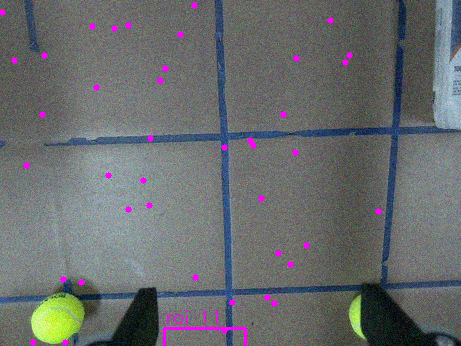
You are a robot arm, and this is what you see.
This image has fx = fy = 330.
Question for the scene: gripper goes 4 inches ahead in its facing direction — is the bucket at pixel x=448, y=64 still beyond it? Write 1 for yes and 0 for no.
1
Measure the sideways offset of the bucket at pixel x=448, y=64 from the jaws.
To be in line with the bucket at pixel x=448, y=64, the fingertips should slide 9.7 inches to the right.
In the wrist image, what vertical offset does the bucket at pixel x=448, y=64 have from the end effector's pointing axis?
In the eye-in-hand camera, the up/down gap between the gripper's aim and the bucket at pixel x=448, y=64 is 6.5 inches up.
